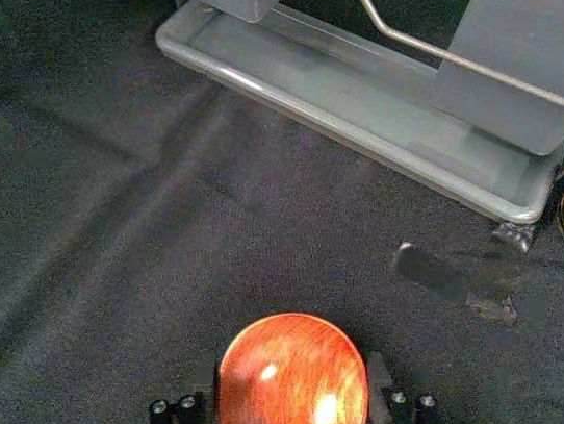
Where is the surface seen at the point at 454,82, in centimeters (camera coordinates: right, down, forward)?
(7.4, -5.6, 18.1)

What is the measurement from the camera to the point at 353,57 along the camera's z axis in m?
0.254

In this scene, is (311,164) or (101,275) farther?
(311,164)

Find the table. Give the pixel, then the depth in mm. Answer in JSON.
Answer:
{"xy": [97, 312], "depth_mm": 199}

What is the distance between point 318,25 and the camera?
258 mm

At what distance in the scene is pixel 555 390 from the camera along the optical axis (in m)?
0.194

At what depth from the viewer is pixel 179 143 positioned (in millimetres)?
237

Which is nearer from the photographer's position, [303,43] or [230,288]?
[230,288]

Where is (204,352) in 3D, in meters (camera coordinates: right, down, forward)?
(-0.037, 0.068, 0.195)

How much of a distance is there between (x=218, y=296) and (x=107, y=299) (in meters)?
0.056

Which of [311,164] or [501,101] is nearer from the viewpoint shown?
[501,101]

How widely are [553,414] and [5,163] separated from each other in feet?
1.023

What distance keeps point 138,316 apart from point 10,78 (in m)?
0.179

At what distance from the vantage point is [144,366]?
0.192 meters

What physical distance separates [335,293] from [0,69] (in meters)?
0.252

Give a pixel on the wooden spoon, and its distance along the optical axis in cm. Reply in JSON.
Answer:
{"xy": [292, 394], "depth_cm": 17.5}

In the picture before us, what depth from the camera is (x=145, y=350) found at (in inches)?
7.64

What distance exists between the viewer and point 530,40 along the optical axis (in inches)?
5.85

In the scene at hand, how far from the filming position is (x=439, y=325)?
0.203 metres
